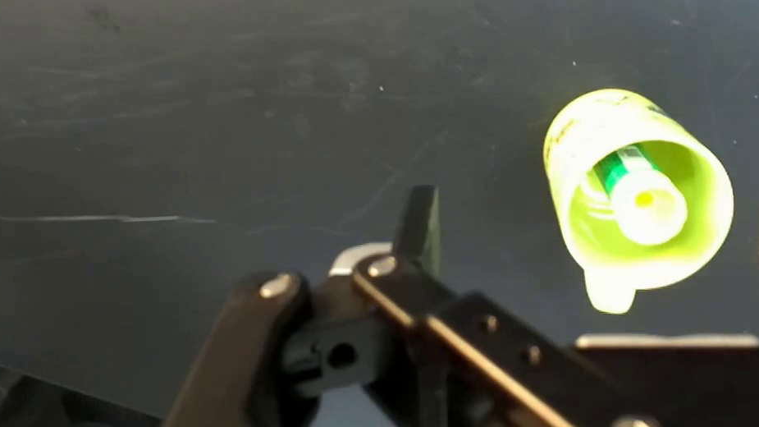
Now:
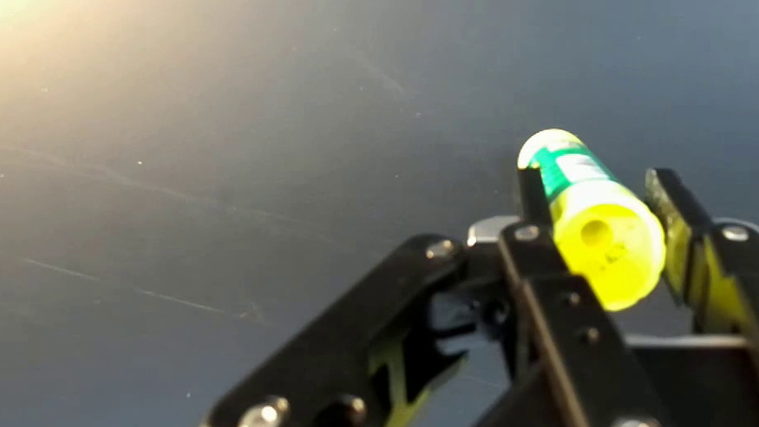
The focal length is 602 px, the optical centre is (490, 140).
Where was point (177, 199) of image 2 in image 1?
out of view
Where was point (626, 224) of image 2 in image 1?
moved
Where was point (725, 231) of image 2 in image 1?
on the gripper
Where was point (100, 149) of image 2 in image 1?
out of view
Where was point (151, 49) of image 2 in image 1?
out of view
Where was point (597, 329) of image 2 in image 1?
on the gripper
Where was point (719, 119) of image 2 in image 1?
out of view
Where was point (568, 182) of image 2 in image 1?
moved
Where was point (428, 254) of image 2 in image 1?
on the gripper
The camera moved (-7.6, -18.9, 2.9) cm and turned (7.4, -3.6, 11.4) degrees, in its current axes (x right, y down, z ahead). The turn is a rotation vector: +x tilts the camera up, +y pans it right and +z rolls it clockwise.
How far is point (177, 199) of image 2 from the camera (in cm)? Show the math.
Same point in image 1: out of view, so can't triangulate
Depth by eye ≈ 30.7 cm
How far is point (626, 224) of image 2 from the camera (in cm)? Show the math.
Same point in image 1: it moved, so can't triangulate
Depth by eye ≈ 15.6 cm
